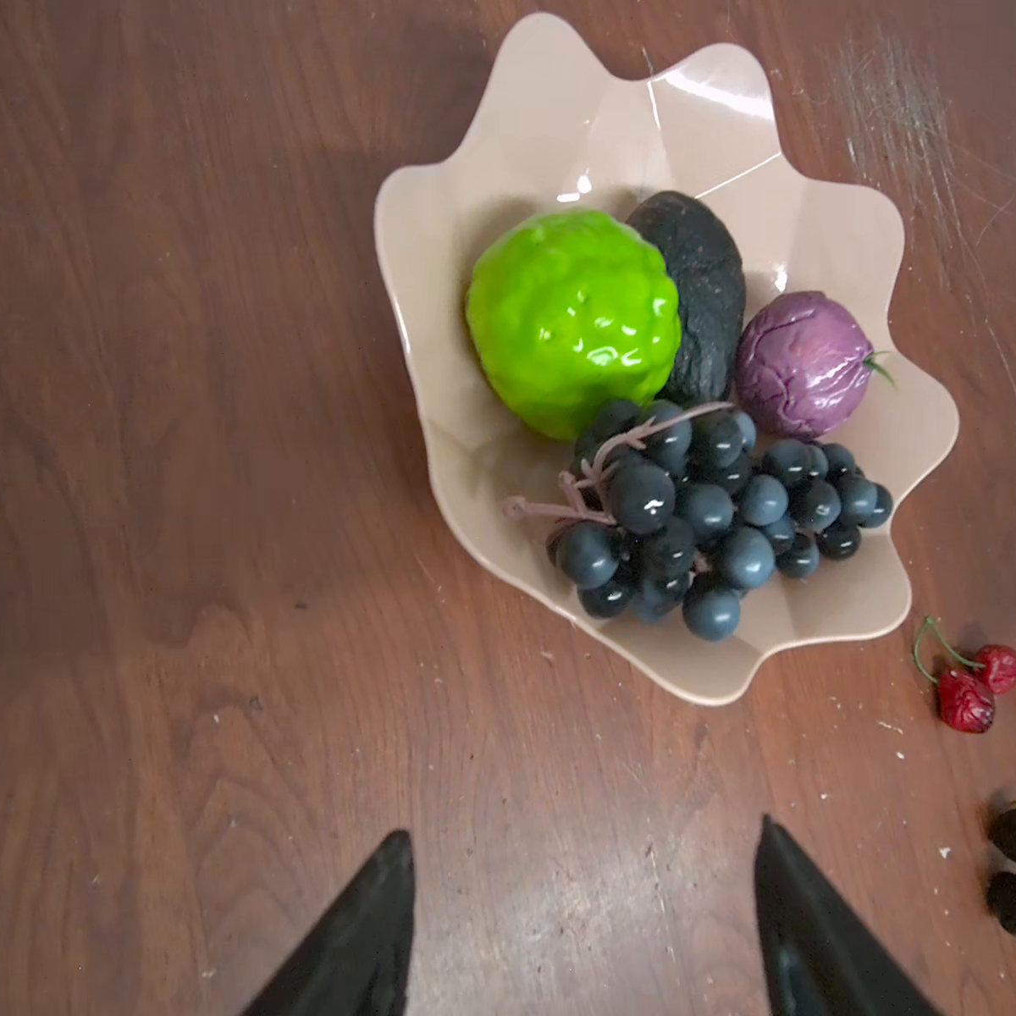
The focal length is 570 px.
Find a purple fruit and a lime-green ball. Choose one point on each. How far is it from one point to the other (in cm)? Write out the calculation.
Purple fruit: pixel (803, 368), depth ≈ 24.1 cm
Lime-green ball: pixel (571, 290), depth ≈ 19.6 cm
Offset in the image plane ≈ 9.7 cm
Depth offset = 24.1 - 19.6 = 4.5 cm
Straight-line distance = √(offset in the image plane² + depth offset²) = √(9.7² + 4.5²) = 10.7 cm
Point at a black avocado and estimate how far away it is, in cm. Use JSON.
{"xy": [673, 220], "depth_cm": 23.8}
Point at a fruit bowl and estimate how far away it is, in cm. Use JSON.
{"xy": [577, 135], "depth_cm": 25.2}
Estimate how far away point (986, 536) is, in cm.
37.3
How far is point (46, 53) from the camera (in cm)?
21.0
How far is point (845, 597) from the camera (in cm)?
23.8
